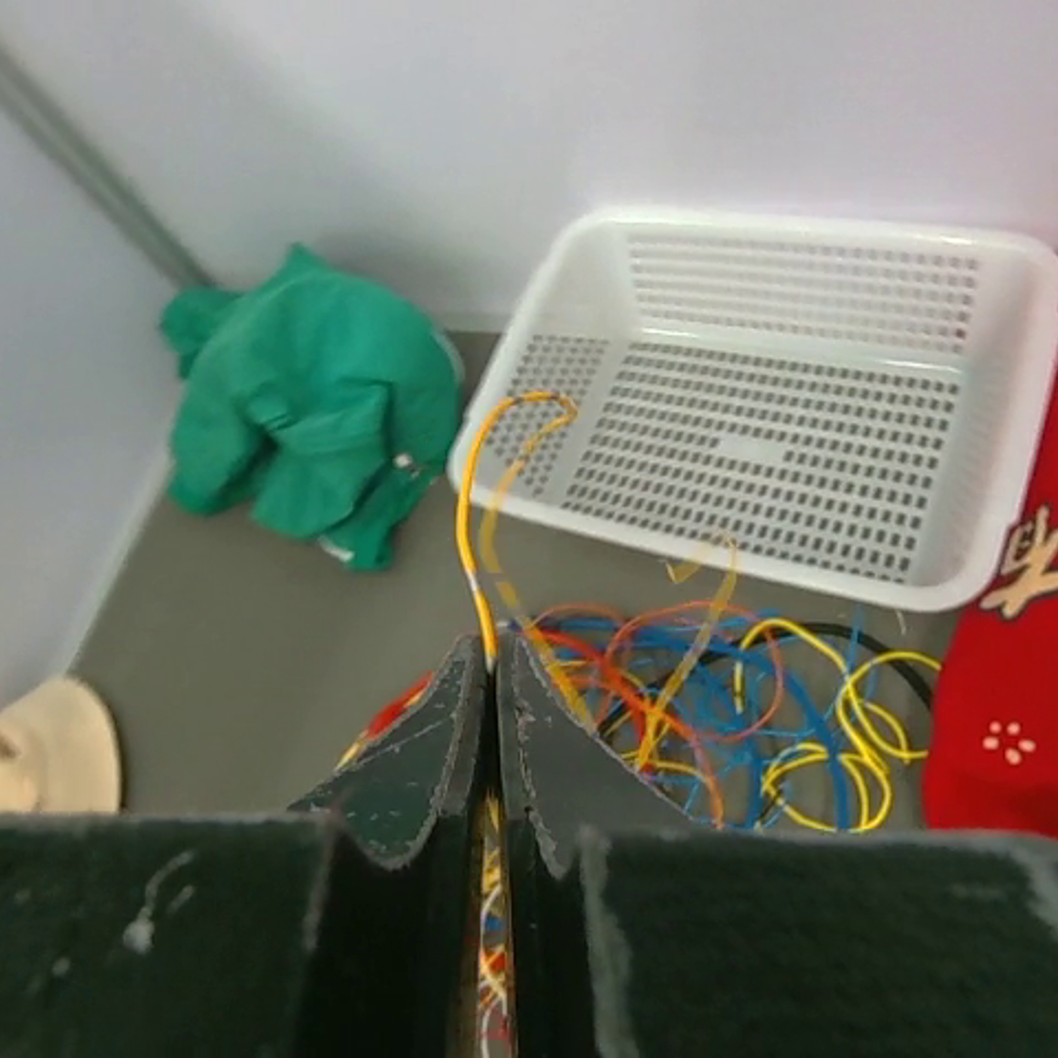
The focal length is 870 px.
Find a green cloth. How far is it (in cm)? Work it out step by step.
Pixel: (322, 402)
Opposite edges: (258, 520), (344, 274)
Size in pixels = sqrt((344 - 258)^2 + (520 - 274)^2) = 261 px
Actual size ≈ 20.9 cm
Distance = focal length * actual size / size in pixels = 870 * 20.9 / 261 = 69.7 cm
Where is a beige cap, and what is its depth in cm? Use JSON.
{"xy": [42, 754], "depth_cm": 70.3}
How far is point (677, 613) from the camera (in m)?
0.61
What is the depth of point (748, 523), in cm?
62.3
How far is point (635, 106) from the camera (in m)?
0.57
